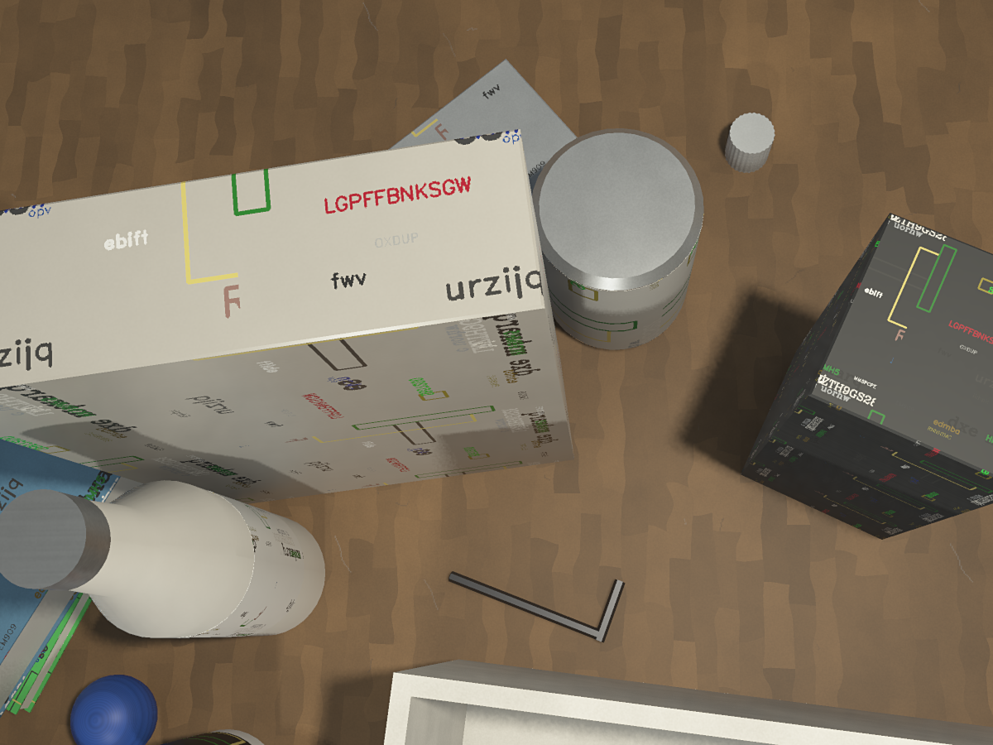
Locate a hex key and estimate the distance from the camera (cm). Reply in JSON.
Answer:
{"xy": [545, 612], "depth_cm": 53.5}

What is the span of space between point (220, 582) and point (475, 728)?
0.174 metres

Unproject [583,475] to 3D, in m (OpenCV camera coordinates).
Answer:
(0.044, 0.052, 0.553)

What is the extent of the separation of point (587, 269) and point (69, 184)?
32.6 centimetres

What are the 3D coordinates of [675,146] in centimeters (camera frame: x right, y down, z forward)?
(9.6, -12.1, 58.8)

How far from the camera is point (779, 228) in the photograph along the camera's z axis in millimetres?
572

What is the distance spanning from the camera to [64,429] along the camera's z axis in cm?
35.9

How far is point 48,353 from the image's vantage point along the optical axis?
0.303 meters

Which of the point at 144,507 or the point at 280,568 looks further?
the point at 280,568

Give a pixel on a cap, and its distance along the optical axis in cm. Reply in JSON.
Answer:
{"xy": [749, 142], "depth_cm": 55.8}

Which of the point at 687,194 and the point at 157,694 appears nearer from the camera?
the point at 687,194

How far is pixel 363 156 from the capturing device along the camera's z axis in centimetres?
30.7

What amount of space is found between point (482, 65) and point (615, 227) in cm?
19.0

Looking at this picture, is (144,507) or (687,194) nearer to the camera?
(144,507)

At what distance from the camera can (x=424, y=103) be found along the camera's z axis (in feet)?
1.995

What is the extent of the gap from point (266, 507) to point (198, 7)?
0.967 ft

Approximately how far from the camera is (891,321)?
0.362m

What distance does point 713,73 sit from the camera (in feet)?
1.953

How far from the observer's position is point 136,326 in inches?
11.90
